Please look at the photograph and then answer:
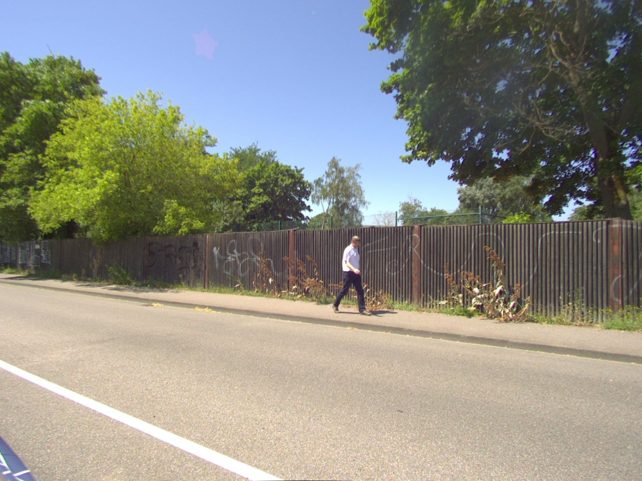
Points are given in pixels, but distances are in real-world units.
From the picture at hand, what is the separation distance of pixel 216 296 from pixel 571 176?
16311 millimetres

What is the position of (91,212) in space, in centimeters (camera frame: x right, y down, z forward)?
(-861, -102, 1473)

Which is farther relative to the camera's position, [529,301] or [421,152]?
[421,152]

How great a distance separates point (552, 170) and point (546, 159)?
633 mm

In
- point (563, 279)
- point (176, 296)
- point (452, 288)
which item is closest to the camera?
point (563, 279)

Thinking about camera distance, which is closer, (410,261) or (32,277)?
(410,261)

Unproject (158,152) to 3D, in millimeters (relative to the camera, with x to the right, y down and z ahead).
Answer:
(-7305, -3840, 17746)

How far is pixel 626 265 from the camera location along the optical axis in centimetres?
790

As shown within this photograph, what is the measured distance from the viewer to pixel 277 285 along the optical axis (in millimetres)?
12434

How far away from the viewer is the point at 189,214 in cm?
1598

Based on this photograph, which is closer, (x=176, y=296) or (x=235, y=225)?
(x=176, y=296)

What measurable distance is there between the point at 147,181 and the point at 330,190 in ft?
205

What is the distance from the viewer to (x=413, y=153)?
53.5ft

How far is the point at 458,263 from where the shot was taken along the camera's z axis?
961 cm

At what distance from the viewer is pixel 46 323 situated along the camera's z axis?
27.6 feet

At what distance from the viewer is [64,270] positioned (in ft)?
68.6

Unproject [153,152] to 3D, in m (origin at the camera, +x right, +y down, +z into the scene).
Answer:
(-7.79, -3.98, 18.36)

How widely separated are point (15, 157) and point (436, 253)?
20193 mm

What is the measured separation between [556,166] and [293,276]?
1055 cm

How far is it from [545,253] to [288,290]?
6641 millimetres

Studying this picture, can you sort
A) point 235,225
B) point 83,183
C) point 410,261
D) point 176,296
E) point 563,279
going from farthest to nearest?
1. point 235,225
2. point 83,183
3. point 176,296
4. point 410,261
5. point 563,279

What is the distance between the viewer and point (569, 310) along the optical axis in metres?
8.27

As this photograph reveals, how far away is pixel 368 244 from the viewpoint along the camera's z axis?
1090 cm
